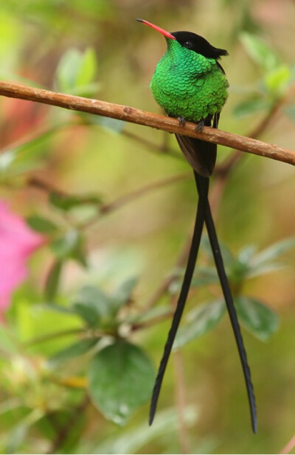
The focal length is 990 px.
Quick check: the blurred leaf at x=120, y=381 wider than 7 centimeters?
Answer:
No.
What's the depth of the blurred leaf at x=120, y=381 in this frame? Give it in cm.
Answer:
54.5 centimeters.
